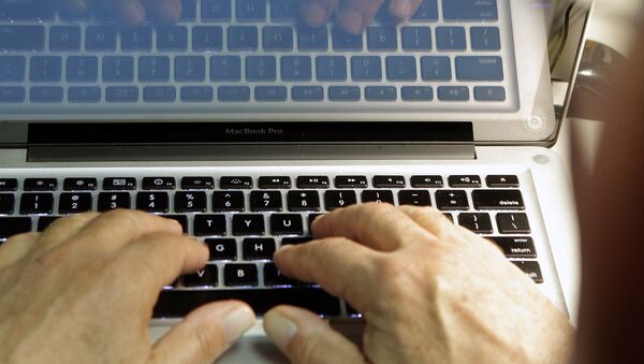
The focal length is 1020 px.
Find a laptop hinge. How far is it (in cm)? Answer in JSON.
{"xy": [252, 153], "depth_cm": 54.3}
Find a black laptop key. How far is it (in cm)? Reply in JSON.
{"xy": [250, 297], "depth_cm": 48.6}
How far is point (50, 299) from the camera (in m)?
0.451
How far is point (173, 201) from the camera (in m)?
0.520
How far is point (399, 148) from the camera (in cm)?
54.7
